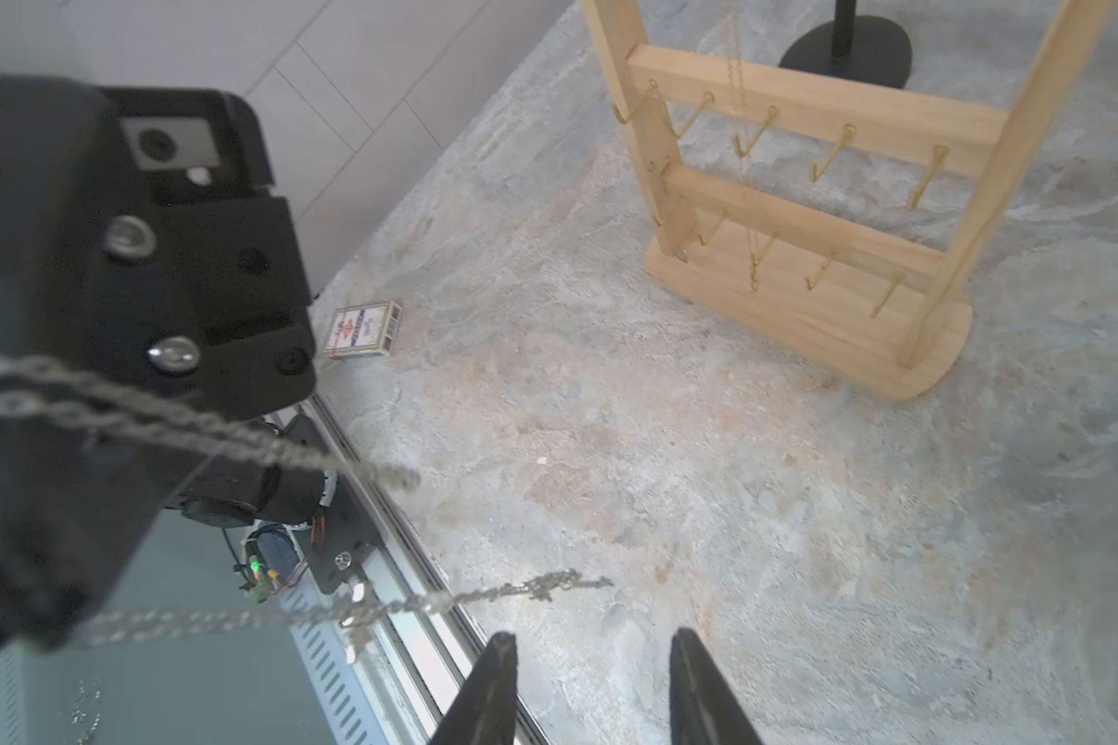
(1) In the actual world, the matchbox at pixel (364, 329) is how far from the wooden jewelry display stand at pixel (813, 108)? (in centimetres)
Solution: The Euclidean distance from the matchbox at pixel (364, 329) to the wooden jewelry display stand at pixel (813, 108) measures 50.0 cm.
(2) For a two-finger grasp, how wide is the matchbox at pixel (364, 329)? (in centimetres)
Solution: The breadth of the matchbox at pixel (364, 329) is about 6.3 cm.
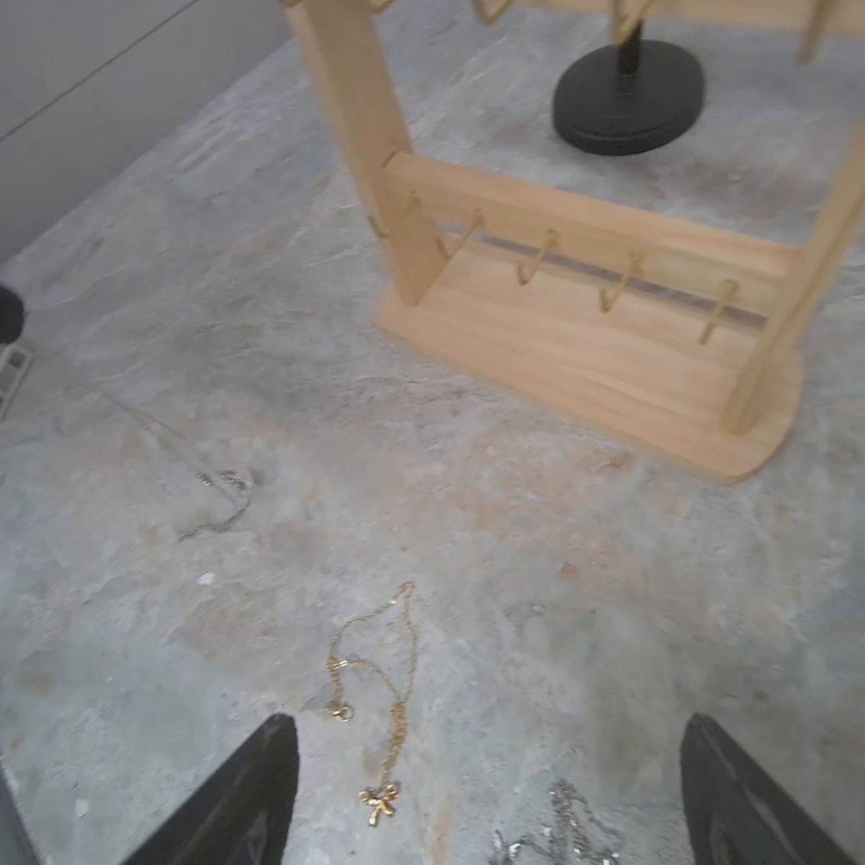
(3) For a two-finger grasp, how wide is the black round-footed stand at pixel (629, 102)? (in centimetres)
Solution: The breadth of the black round-footed stand at pixel (629, 102) is about 12.3 cm.
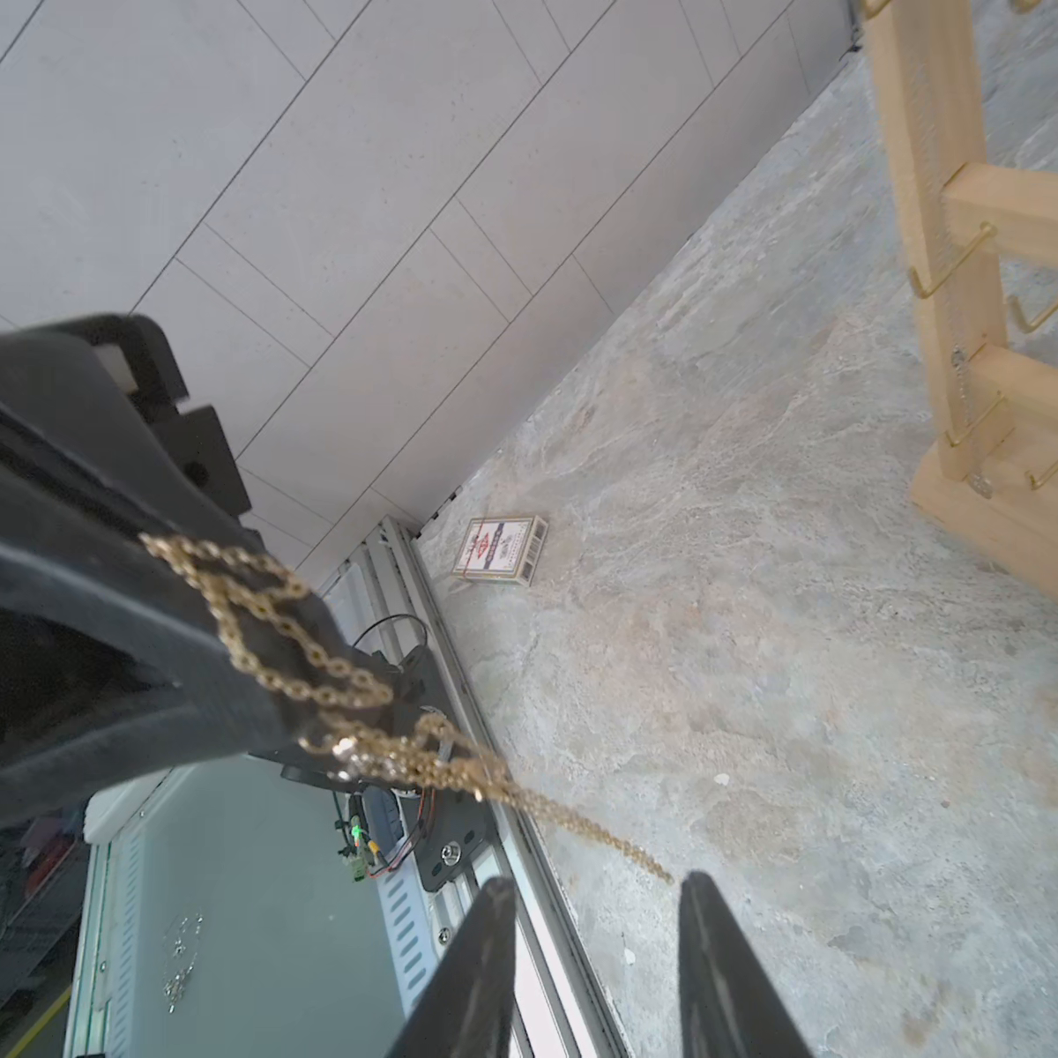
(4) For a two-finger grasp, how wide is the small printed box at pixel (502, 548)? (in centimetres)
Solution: The breadth of the small printed box at pixel (502, 548) is about 6.3 cm.
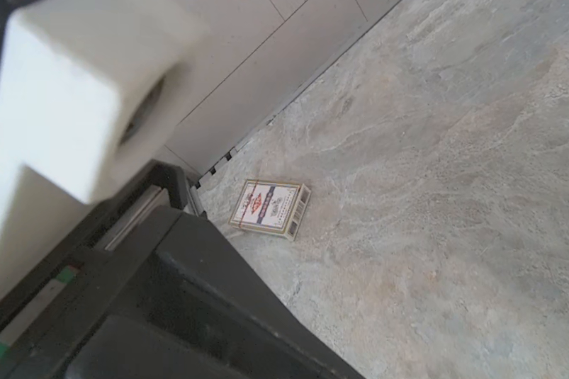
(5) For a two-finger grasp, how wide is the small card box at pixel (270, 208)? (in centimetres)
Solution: The breadth of the small card box at pixel (270, 208) is about 6.1 cm.
